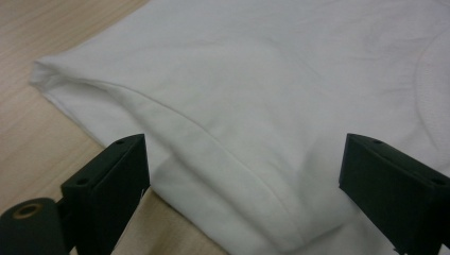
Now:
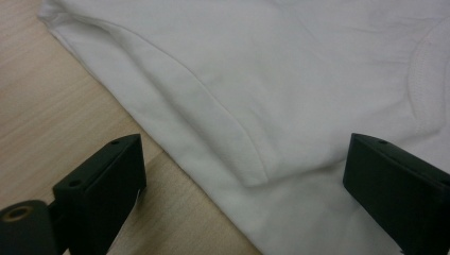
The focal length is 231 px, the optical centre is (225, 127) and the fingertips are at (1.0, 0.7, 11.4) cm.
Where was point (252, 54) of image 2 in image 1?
[258, 99]
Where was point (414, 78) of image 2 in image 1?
[423, 104]
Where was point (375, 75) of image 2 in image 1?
[384, 106]
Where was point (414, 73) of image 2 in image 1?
[422, 99]
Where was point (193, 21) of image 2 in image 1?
[193, 71]
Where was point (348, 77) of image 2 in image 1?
[359, 110]
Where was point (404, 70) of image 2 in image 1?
[412, 97]
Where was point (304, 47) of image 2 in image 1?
[308, 84]
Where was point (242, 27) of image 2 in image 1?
[244, 71]
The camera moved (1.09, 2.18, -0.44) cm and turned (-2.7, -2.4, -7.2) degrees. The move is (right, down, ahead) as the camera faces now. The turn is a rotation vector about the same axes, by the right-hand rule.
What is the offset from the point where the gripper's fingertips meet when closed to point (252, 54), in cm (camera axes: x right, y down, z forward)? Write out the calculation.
Same point in image 1: (258, 99)
Lens distortion: small
With the camera's turn undone = (258, 99) rotated by (2.7, 2.4, 7.2) degrees = (272, 93)
Parallax in y = 93 − 54 = 39 px
Pixels from centre = 93 − 127 = -34 px
Depth = (focal length × move down − pixels from centre × move ahead) / parallax = (231 × 2.18 − (-34) × (-0.44)) / 39 = (503.58 − 14.96) / 39 = 488.62 / 39 = 12.5 cm
Right of the camera = (x − centre x) × depth / focal length = (252 − 225) × 12.5 / 231 = 1.5 cm
Down from the camera = (y − centre y) × depth / focal length = (54 − 127) × 12.5 / 231 = -4.0 cm
Offset = (right, down, depth) − fingertips = (1.5, -4.0, 12.5) − (1.0, 0.7, 11.4) = (0.5, -4.7, 1.1) cm
Would the fingertips close on that exact spot? no
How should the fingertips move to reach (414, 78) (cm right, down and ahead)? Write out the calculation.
Same point in image 1: (423, 104)
Lens distortion: small
With the camera's turn undone = (423, 104) rotated by (2.7, 2.4, 7.2) degrees = (443, 119)
Parallax in y = 119 − 78 = 41 px
Pixels from centre = 119 − 127 = -8 px
Depth = (focal length × move down − pixels from centre × move ahead) / parallax = (231 × 2.18 − (-8) × (-0.44)) / 41 = (503.58 − 3.52) / 41 = 500.06 / 41 = 12.2 cm
Right of the camera = (x − centre x) × depth / focal length = (414 − 225) × 12.2 / 231 = 10.0 cm
Down from the camera = (y − centre y) × depth / focal length = (78 − 127) × 12.2 / 231 = -2.6 cm
Offset = (right, down, depth) − fingertips = (10.0, -2.6, 12.2) − (1.0, 0.7, 11.4) = (9.0, -3.3, 0.8) cm
Would the fingertips close on that exact spot? no
